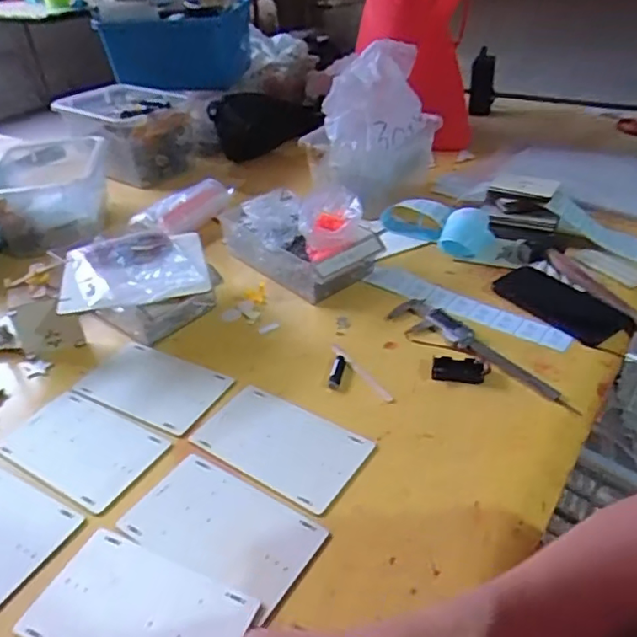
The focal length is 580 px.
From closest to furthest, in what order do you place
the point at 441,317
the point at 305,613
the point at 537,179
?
the point at 305,613, the point at 441,317, the point at 537,179

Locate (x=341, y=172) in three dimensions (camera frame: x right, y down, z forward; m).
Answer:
(0.042, -0.264, 1.040)

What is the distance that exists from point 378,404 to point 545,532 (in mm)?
213

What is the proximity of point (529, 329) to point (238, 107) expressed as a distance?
87.5 centimetres

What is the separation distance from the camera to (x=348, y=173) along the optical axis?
103.7cm

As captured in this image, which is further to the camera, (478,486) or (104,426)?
(104,426)

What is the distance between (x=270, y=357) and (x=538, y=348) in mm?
328

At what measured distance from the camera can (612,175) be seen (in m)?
1.10

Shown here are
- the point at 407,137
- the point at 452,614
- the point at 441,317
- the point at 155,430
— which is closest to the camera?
the point at 452,614

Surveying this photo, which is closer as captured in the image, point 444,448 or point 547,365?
point 444,448

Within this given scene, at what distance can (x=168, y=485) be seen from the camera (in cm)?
56.0

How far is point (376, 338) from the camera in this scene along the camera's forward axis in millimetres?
740

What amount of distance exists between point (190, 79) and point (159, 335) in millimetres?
821

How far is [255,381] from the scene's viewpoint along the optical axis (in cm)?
69.6

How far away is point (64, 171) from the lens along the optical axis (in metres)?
1.15

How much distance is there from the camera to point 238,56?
4.557 feet

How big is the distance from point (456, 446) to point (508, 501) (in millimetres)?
74

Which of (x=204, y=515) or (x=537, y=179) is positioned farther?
(x=537, y=179)

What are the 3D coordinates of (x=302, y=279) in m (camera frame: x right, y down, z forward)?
(-0.023, -0.055, 0.812)

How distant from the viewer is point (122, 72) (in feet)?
4.44

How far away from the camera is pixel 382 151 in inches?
39.57

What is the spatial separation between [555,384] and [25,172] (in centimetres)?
100.8

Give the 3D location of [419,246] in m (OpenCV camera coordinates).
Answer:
(0.163, -0.117, 0.934)
